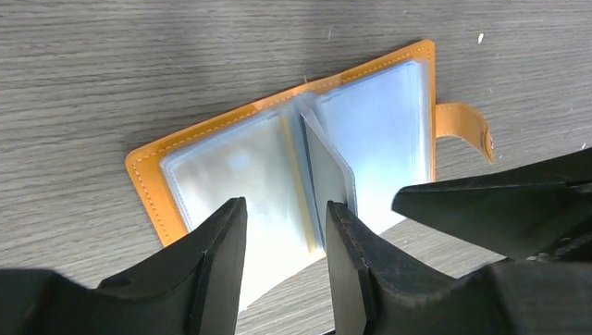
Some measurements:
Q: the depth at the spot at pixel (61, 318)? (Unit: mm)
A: 35 mm
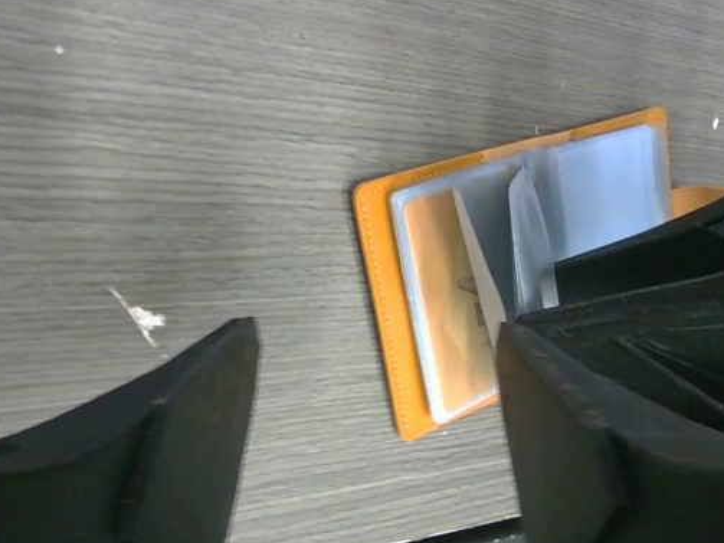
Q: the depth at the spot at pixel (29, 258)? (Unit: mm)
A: 182 mm
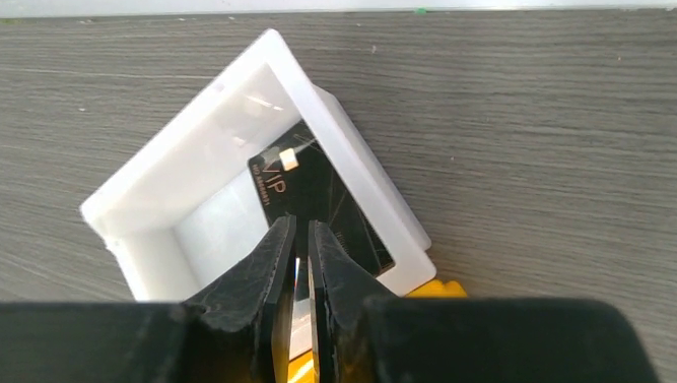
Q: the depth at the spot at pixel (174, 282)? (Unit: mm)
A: 273 mm
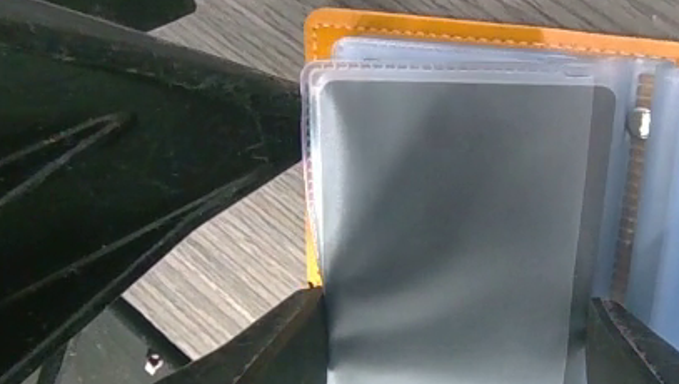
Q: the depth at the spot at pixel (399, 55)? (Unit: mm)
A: 142 mm
